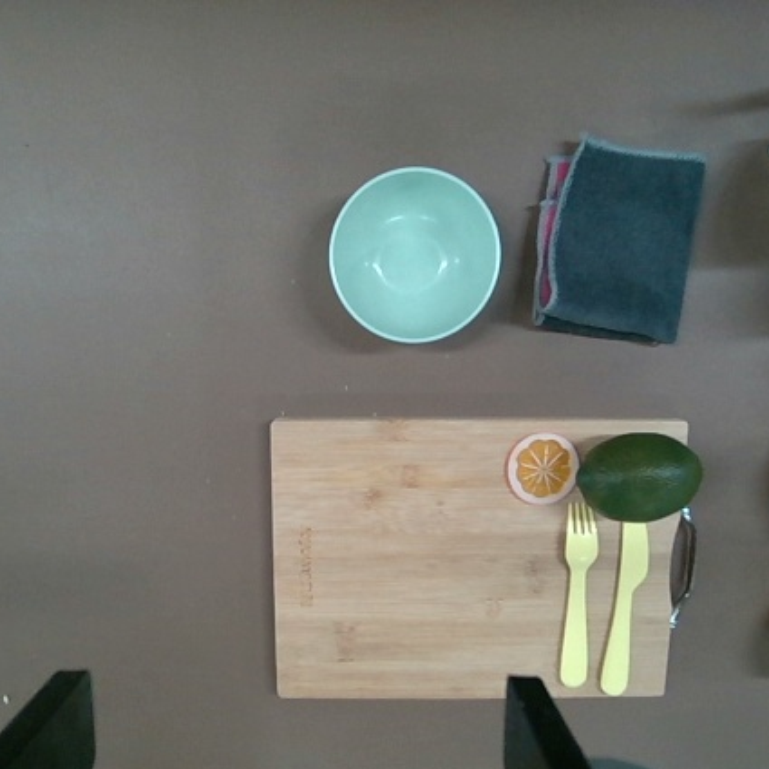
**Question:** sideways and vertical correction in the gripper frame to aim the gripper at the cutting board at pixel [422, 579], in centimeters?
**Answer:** 7.3 centimeters to the right; 10.5 centimeters down

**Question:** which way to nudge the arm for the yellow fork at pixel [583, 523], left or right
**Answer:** right

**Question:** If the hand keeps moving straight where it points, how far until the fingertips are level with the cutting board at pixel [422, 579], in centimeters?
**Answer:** roughly 40.3 centimeters

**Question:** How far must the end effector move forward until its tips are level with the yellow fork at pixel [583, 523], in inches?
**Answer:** roughly 15.4 inches

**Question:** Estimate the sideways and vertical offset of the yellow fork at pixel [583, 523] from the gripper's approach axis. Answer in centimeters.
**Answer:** 20.0 centimeters to the right; 5.5 centimeters down

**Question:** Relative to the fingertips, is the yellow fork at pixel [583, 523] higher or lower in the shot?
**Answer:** higher

